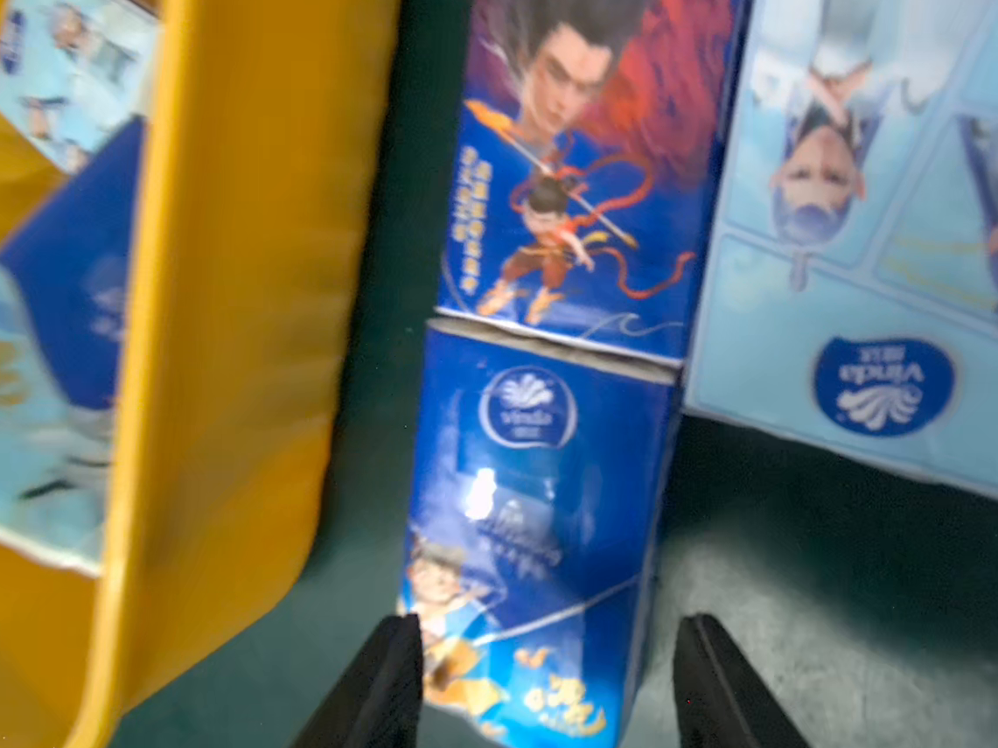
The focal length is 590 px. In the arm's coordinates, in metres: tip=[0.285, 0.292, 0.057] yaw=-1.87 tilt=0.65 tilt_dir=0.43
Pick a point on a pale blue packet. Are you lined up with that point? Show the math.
Pale blue packet: pixel (961, 40)
Going straight down, the gripper lands at: (568, 617)
Offset right in the picture ≈ 0.060 m
Offset up in the picture ≈ 0.088 m
Picture right, in the arm's axes = (cos(yaw), sin(yaw)) = (cos(-1.87), sin(-1.87)) = (-0.295, -0.956)
Picture up, in the arm's axes = (-sin(yaw), cos(yaw)) = (0.956, -0.295)
Move = offset right * picture right + offset up * picture up = 0.060 * (-0.295, -0.956) + 0.088 * (0.956, -0.295) = (0.066, -0.083) m
Goal = tip + move = (0.285, 0.292) + (0.066, -0.083) = (0.351, 0.209) m
Length of the move = sqrt(0.066^2 + (-0.083)^2) = 0.106 m
Lined up (within 0.02 m)? 0.106 >= 0.02, so no
